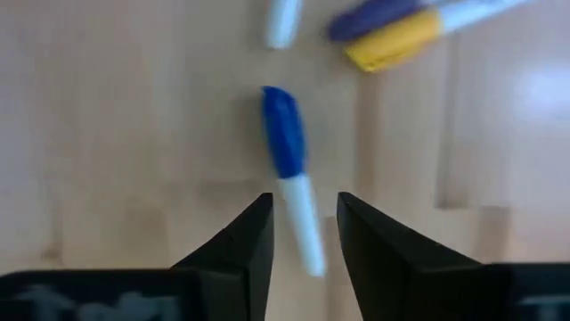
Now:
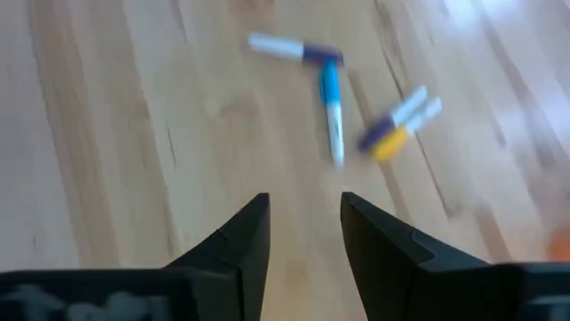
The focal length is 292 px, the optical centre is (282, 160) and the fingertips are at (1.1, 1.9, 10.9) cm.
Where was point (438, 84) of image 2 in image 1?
out of view
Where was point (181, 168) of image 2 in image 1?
out of view
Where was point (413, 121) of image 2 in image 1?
[459, 9]
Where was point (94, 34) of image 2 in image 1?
out of view
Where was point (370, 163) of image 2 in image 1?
[342, 67]
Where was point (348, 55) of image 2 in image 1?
out of view
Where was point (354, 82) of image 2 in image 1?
out of view
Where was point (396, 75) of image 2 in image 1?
out of view
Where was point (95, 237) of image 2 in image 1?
out of view
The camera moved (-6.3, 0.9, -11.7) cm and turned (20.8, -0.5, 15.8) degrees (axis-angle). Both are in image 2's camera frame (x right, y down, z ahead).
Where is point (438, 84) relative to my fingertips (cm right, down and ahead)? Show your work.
Match in image 1: out of view, so can't triangulate
Estimated depth ≈ 27.9 cm
Right of the camera = (x - centre x) × depth / focal length = (438 - 282) × 27.9 / 292 = 14.9 cm
Down from the camera = (y - centre y) × depth / focal length = (84 - 160) × 27.9 / 292 = -7.3 cm
From the fingertips = (right, down, depth) - fingertips = (14.9, -7.3, 27.9) - (1.1, 1.9, 10.9) = (13.8, -9.2, 17.0) cm
If I closed now, would that point be between the fingertips? no
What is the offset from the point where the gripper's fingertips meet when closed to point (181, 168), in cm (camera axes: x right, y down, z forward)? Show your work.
Match in image 1: out of view, so can't triangulate
Estimated depth ≈ 23.5 cm
Right of the camera = (x - centre x) × depth / focal length = (181 - 282) × 23.5 / 292 = -8.1 cm
Down from the camera = (y - centre y) × depth / focal length = (168 - 160) × 23.5 / 292 = 0.6 cm
From the fingertips = (right, down, depth) - fingertips = (-8.1, 0.6, 23.5) - (1.1, 1.9, 10.9) = (-9.2, -1.3, 12.6) cm
If I closed now, would that point be between the fingertips? no
